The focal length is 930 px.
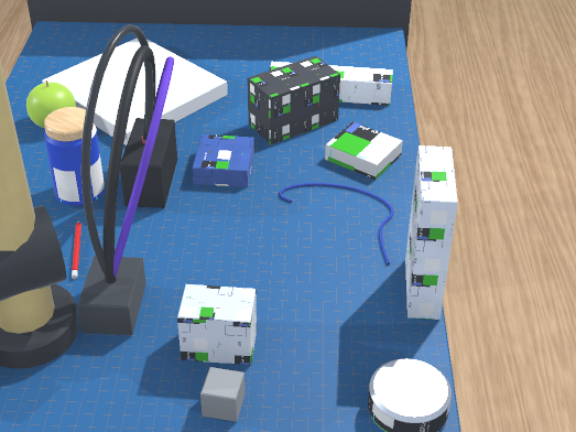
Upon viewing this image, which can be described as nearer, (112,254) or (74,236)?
(112,254)

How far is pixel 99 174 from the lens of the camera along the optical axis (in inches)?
48.97

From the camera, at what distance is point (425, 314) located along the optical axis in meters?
1.092

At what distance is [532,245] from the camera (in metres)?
2.235

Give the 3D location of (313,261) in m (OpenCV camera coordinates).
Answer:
(0.032, 0.057, 1.172)

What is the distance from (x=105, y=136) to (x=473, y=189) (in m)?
1.266

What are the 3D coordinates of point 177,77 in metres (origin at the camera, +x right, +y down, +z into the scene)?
(-0.173, -0.218, 1.464)

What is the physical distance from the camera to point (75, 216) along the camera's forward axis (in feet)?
4.060

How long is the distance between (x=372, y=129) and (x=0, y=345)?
612 mm

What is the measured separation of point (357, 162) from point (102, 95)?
41.3 cm

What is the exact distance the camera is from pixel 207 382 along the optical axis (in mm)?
971

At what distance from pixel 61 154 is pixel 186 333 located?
0.327 meters

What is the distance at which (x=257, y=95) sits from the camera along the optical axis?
1.349m

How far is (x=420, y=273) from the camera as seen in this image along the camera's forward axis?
1.052 metres

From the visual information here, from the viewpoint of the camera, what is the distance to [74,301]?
1071 mm

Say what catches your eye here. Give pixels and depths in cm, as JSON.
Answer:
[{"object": "jar", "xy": [68, 155], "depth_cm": 119.4}, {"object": "box", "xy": [217, 324], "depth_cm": 100.2}]
